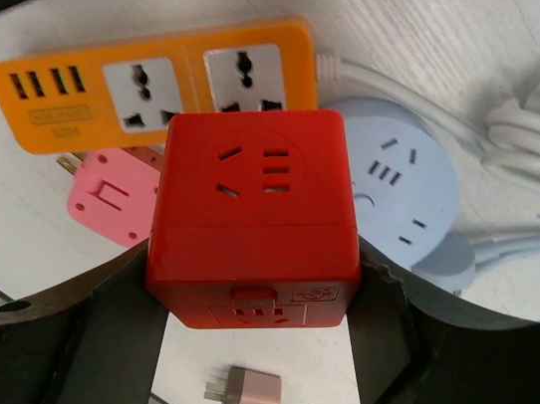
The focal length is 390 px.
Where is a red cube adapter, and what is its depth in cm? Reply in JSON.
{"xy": [254, 242], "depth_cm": 10.6}
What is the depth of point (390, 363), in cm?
8.4
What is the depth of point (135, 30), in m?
0.199
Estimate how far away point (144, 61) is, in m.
0.177
